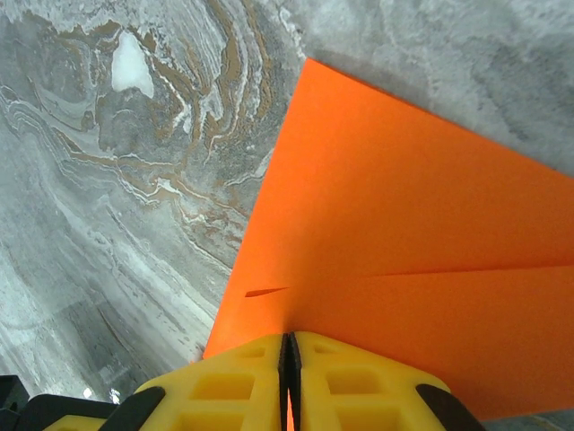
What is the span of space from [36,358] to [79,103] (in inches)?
7.63

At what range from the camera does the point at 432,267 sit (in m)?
0.067

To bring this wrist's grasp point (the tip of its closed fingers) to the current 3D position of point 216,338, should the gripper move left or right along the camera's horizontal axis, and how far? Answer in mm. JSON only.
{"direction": "left", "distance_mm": 24}

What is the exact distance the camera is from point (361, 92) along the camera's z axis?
0.067 metres

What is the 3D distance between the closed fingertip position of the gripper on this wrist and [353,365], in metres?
0.026

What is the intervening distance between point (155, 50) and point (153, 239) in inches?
2.34

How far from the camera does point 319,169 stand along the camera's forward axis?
0.075 metres

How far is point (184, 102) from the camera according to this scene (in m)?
0.096

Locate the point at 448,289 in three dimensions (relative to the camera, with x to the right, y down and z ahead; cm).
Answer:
(3.0, 1.4, 6.6)

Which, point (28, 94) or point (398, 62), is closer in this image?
point (398, 62)

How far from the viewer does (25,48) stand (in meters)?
0.139

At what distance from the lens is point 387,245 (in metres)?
0.071

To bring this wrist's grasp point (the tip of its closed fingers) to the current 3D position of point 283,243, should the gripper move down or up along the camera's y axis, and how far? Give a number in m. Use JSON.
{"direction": "up", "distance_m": 0.029}

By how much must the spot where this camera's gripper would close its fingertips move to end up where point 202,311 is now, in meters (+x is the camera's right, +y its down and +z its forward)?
(-0.029, -0.004, 0.021)

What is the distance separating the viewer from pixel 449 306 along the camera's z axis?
67mm

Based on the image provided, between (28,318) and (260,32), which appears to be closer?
(260,32)

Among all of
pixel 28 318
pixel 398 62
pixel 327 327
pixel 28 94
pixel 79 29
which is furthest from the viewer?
pixel 28 318

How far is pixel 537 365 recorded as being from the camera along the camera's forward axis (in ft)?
0.200

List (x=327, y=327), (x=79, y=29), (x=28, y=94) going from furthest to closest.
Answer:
(x=28, y=94) → (x=79, y=29) → (x=327, y=327)

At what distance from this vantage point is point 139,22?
0.099m

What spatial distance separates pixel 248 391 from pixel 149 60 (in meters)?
0.092

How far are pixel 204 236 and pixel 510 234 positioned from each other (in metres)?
0.078

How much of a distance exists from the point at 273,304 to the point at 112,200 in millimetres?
77

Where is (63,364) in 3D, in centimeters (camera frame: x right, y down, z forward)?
(-13.2, 8.7, 20.3)

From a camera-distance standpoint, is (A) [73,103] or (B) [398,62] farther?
(A) [73,103]

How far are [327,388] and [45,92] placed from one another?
0.500ft

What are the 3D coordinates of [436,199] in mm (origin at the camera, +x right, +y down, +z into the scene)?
(27, -3, 64)
